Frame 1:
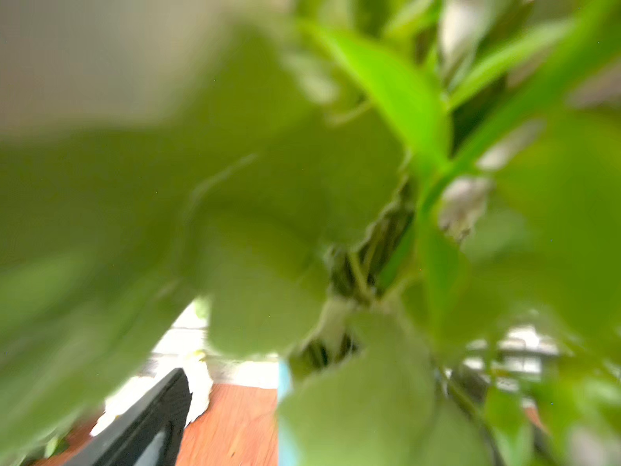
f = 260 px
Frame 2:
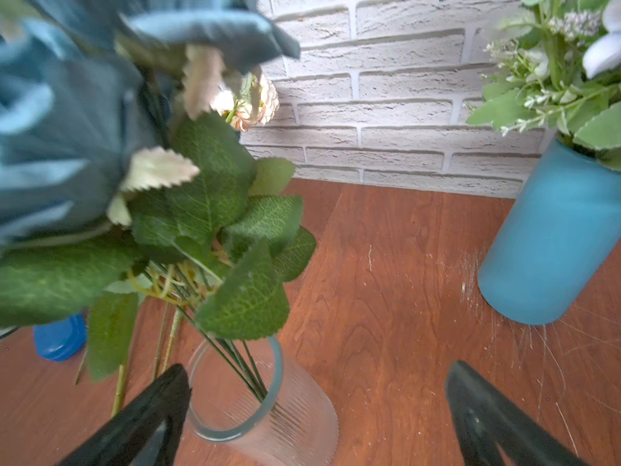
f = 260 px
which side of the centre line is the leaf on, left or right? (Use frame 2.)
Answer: Left
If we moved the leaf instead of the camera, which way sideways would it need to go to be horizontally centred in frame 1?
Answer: Left
